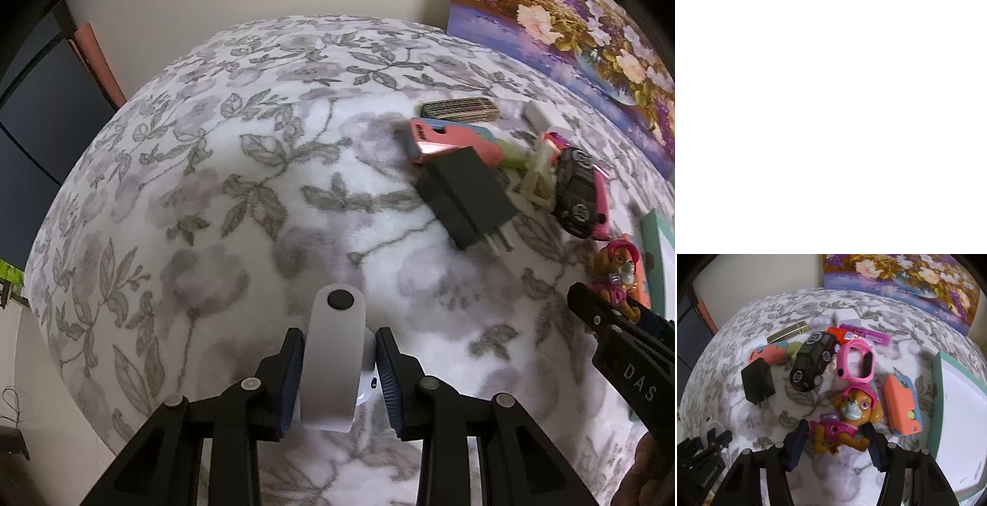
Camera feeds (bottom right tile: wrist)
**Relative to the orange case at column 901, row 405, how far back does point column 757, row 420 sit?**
0.9 inches

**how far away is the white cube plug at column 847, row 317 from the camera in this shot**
6.8 inches

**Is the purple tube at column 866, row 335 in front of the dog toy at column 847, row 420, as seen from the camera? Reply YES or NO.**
NO

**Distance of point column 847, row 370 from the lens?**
4.7 inches

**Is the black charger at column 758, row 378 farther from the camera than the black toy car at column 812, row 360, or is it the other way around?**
the black charger

